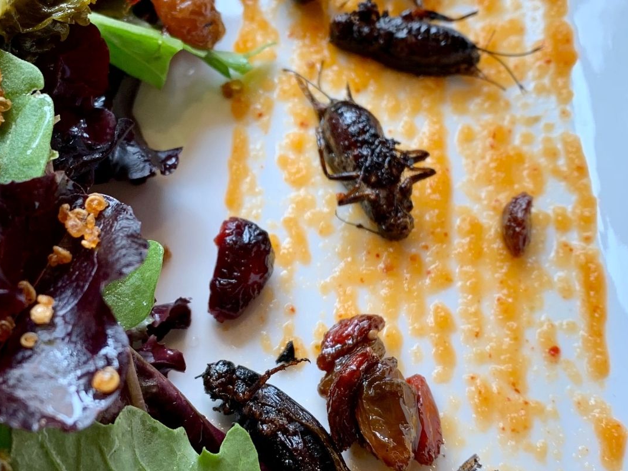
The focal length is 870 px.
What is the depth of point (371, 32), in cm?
14.0
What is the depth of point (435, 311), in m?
0.124
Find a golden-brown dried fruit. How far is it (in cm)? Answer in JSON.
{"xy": [517, 224], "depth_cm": 12.5}
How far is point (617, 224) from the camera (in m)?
0.127
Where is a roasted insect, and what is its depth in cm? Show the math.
Location: (367, 162)
Endpoints: (291, 71), (411, 230)
Span in pixels = sqrt((411 - 291)^2 + (230 - 71)^2) = 199 px
Real span ≈ 2.9 cm
Distance = focal length * real span / span in pixels = 870 * 2.9 / 199 = 12.7 cm
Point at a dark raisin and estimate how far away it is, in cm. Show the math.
Location: (239, 267)
Endpoints: (224, 320), (251, 221)
Span in pixels = sqrt((251 - 224)^2 + (320 - 221)^2) = 103 px
Real span ≈ 1.5 cm
Distance = focal length * real span / span in pixels = 870 * 1.5 / 103 = 12.7 cm
